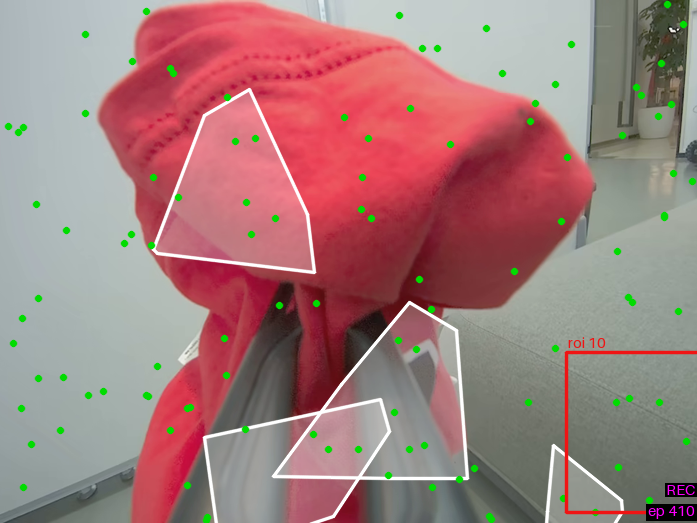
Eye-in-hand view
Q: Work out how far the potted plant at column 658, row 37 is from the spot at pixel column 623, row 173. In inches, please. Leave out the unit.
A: 80.0
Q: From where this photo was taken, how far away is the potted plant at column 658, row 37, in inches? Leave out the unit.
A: 153.3
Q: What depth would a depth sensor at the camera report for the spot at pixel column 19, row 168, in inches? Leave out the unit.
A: 19.3
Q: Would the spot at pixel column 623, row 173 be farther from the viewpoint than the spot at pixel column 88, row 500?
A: yep
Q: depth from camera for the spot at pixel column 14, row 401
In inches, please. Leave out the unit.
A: 21.9
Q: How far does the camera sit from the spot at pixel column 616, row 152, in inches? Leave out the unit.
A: 159.9
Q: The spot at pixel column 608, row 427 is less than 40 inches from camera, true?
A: yep
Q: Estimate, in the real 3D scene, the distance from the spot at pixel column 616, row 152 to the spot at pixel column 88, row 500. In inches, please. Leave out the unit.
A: 202.7
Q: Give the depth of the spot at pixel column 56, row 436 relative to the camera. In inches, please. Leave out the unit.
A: 23.9
